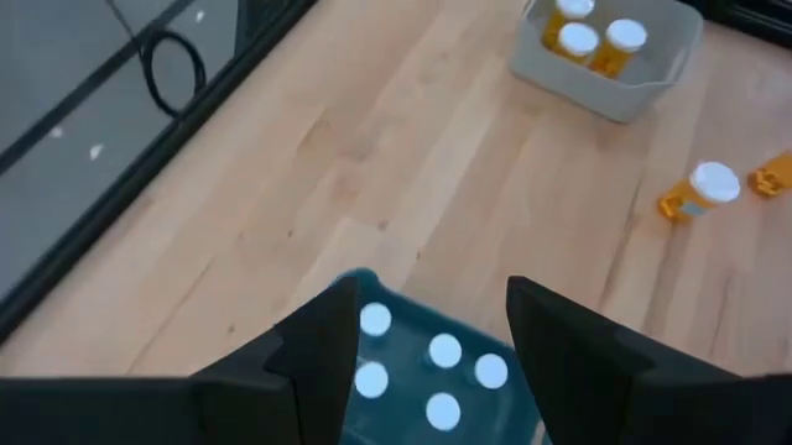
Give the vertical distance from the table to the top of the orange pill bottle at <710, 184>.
66 mm
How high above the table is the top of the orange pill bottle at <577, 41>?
69 mm
